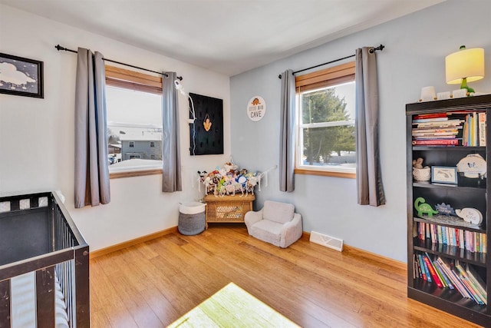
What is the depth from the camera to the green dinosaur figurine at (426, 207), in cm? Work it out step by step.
Opposite edges: (415, 199), (432, 216)
Real span across the view: about 19.2 cm
Span in pixels = sqrt((432 - 415)^2 + (216 - 199)^2) = 24 px
Focal length: about 220 px
Depth = focal length * real span / span in pixels = 220 * 19.2 / 24 = 176.0 cm
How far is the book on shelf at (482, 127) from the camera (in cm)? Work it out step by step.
Opposite edges: (482, 112), (482, 146)
Real span across the view: about 22.6 cm
Span in pixels = 146 - 112 = 34 px
Depth = focal length * real span / span in pixels = 220 * 22.6 / 34 = 146.2 cm
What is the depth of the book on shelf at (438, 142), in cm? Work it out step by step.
Opposite edges: (412, 143), (459, 142)
Real span across the view: about 35.1 cm
Span in pixels = sqrt((459 - 412)^2 + (143 - 142)^2) = 47 px
Depth = focal length * real span / span in pixels = 220 * 35.1 / 47 = 164.3 cm
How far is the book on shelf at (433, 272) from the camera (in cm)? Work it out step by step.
Opposite edges: (424, 256), (440, 287)
Real span across the view: about 28.2 cm
Span in pixels = sqrt((440 - 424)^2 + (287 - 256)^2) = 35 px
Depth = focal length * real span / span in pixels = 220 * 28.2 / 35 = 177.3 cm
